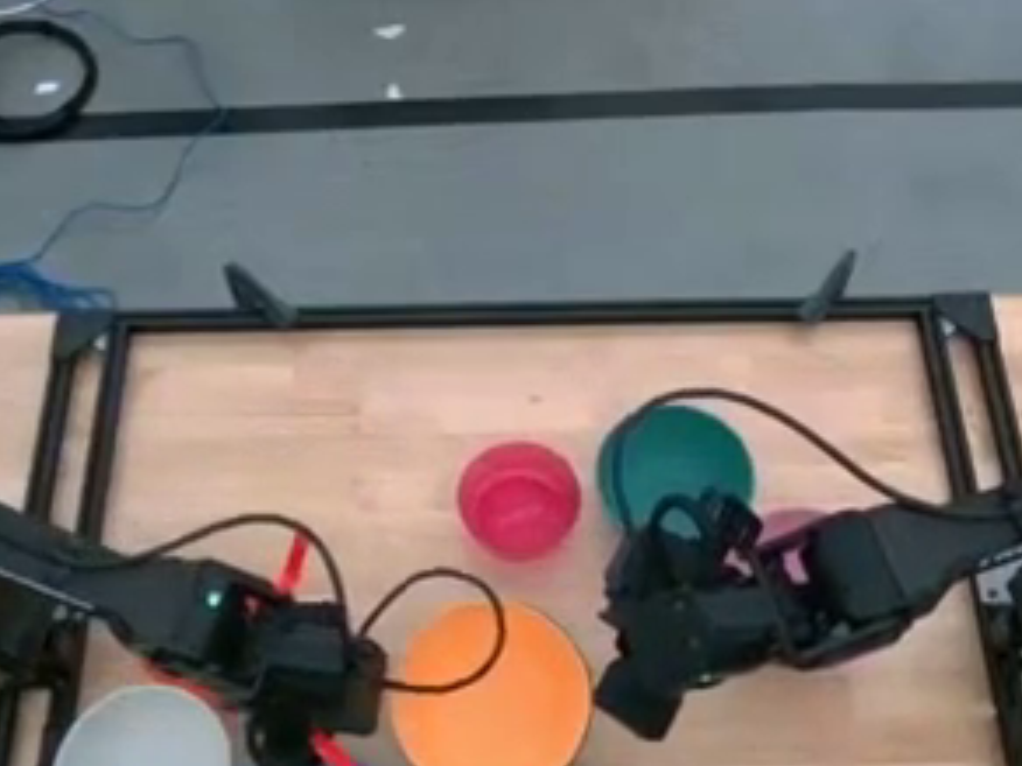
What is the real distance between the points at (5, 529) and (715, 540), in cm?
47.8
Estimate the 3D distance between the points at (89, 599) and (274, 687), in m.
0.142
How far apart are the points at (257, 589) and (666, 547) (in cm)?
28.4
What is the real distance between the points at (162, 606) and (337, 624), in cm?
21.8
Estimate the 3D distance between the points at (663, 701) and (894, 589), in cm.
20.0
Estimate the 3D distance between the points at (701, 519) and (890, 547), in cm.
17.7
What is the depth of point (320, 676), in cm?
76.3
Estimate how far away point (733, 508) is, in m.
0.810
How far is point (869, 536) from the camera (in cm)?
65.2
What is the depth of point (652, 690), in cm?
76.9
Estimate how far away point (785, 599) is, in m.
0.665
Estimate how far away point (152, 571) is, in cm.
73.2
